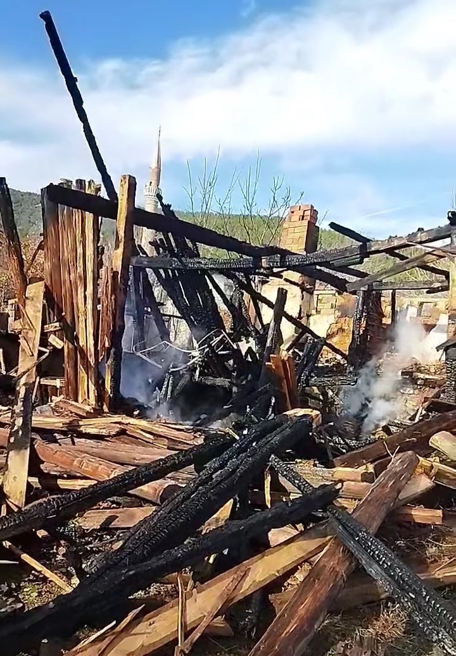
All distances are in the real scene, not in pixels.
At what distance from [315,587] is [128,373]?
18.1ft

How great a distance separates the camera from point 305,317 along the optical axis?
14.1 meters

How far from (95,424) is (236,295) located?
16.2ft

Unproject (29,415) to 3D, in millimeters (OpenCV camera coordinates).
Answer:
(-1913, 848, 5391)

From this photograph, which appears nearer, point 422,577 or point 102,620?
point 102,620

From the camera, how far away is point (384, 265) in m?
26.7

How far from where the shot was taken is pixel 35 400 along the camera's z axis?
257 inches

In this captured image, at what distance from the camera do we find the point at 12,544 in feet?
14.9

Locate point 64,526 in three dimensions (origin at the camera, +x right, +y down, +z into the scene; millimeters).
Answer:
(-1417, 1722, 4859)

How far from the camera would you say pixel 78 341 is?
615 cm

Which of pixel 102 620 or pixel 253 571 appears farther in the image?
pixel 253 571

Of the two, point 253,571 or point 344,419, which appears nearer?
point 253,571

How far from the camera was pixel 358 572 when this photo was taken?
4117mm

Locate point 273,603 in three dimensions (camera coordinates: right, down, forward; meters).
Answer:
(0.31, 1.88, 3.82)

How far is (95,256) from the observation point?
605 centimetres

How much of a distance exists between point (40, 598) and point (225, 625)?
145cm

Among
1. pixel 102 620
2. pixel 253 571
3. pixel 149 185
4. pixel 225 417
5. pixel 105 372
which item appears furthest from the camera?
pixel 149 185

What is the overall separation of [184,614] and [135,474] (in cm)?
135

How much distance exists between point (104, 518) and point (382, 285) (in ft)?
20.4

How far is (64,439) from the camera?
552 centimetres

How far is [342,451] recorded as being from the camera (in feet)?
20.5

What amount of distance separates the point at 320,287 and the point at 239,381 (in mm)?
8609

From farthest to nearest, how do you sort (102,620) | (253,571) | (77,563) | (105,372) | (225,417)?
(225,417), (105,372), (77,563), (253,571), (102,620)
